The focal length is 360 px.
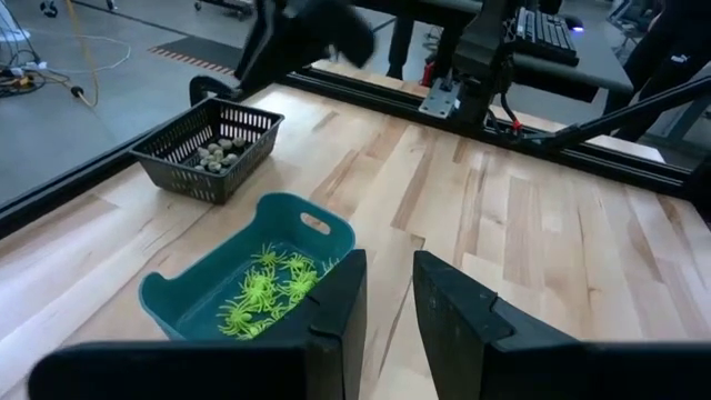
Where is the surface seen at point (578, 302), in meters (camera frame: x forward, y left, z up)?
(0.359, -0.221, -0.100)

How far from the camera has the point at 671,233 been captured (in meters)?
0.471

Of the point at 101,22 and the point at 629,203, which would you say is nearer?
the point at 629,203

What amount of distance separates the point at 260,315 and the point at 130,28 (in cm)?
389.0

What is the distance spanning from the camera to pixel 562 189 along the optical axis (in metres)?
0.520

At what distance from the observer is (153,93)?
7.715 feet

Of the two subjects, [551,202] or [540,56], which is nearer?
[551,202]

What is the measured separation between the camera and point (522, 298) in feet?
1.160

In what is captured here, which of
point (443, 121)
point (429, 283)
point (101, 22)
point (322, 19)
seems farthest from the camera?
point (101, 22)

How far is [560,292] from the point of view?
14.44 inches

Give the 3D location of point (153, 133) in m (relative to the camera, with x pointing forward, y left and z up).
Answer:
(0.394, 0.226, 0.076)

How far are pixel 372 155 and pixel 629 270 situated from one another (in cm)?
34.5

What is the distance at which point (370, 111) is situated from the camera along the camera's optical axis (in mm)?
633

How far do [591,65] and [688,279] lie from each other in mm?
620

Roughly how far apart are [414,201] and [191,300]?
0.275m

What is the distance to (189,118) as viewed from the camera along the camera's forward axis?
1.465 ft

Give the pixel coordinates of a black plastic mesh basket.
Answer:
[212, 146]

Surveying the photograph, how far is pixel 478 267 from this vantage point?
379 millimetres
